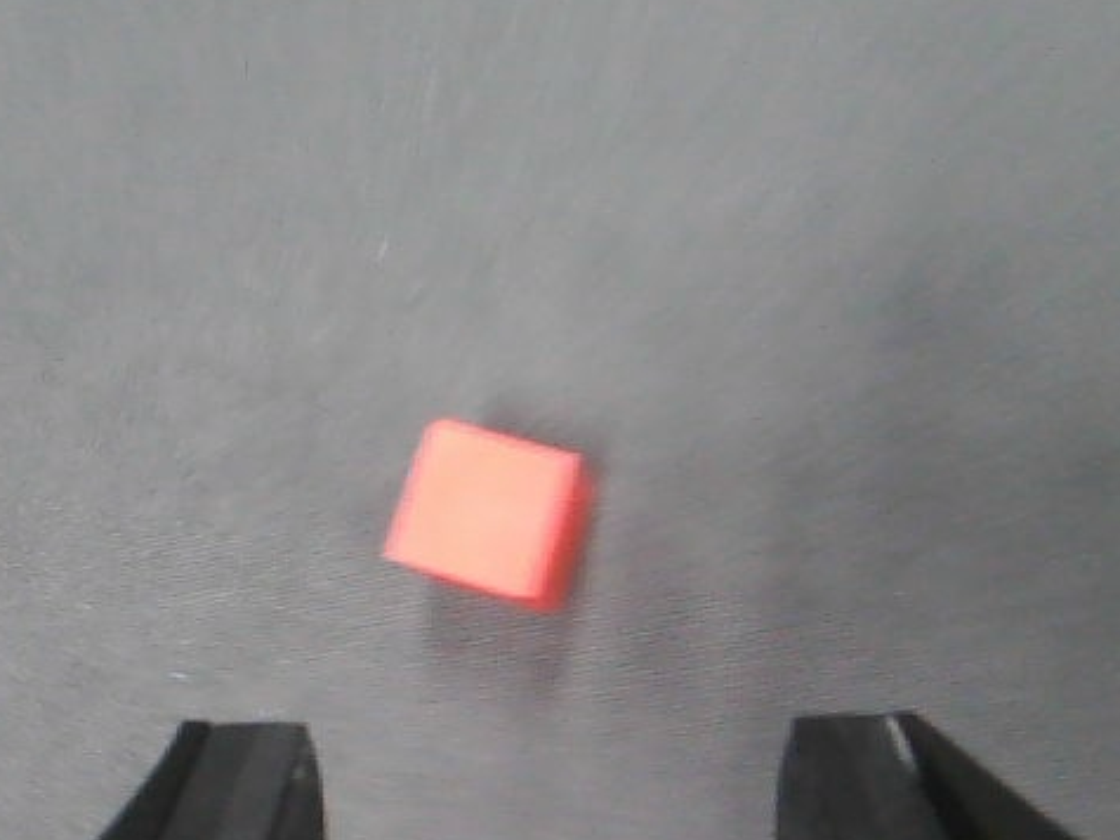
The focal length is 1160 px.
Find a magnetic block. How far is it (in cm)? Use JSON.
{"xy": [491, 515], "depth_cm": 26.3}
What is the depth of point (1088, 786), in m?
0.263
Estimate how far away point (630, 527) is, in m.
0.293
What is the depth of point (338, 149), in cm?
33.1
